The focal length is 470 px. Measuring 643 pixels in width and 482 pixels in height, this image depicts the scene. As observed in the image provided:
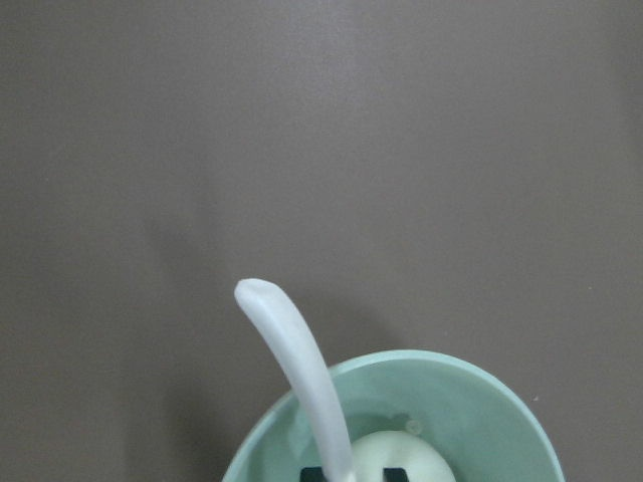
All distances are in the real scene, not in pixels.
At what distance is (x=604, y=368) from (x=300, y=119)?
0.690ft

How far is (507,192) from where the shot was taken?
0.827 feet

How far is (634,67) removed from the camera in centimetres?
29.0

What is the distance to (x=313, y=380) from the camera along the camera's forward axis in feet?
0.483

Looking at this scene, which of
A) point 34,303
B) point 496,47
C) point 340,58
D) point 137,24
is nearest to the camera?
point 34,303

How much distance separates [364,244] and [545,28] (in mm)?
176

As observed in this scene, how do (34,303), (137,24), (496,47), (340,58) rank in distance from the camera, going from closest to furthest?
(34,303), (137,24), (340,58), (496,47)

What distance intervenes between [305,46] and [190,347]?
153 mm

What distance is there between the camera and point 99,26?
205mm

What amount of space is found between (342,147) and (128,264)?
0.368 feet

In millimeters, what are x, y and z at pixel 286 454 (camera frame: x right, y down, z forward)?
(-13, 80, 177)

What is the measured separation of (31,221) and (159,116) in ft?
0.223

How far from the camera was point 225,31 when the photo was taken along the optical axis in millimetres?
221

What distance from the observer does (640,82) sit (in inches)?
11.42

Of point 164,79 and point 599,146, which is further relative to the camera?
point 599,146

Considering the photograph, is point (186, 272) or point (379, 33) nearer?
point (186, 272)

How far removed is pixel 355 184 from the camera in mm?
229

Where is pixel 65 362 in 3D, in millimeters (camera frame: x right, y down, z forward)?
(-102, 47, 185)

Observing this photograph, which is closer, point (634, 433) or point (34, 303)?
point (34, 303)

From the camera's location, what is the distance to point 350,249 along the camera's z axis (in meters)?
0.224

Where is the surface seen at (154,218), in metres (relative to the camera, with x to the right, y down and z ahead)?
(-0.072, -0.011, 0.201)

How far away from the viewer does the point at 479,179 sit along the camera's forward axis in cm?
24.8

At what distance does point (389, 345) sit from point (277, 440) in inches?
3.04
